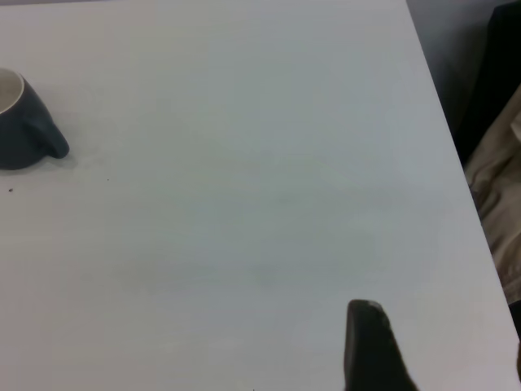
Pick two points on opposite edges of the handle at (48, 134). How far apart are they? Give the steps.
Actual size ≈ 2.4 cm
Edges: (41, 140), (57, 128)
Apparent size = √((57 − 41)² + (140 − 128)²) = 20 px
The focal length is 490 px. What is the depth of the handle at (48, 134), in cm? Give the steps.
Depth = focal length × actual size / apparent size = 490 × 2.4 / 20 = 58.8 cm
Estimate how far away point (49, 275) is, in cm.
51.5
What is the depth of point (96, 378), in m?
0.459
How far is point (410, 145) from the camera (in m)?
0.599
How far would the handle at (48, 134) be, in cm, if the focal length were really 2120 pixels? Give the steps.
Depth = focal length × actual size / apparent size = 2120 × 2.4 / 20 = 254.4 cm
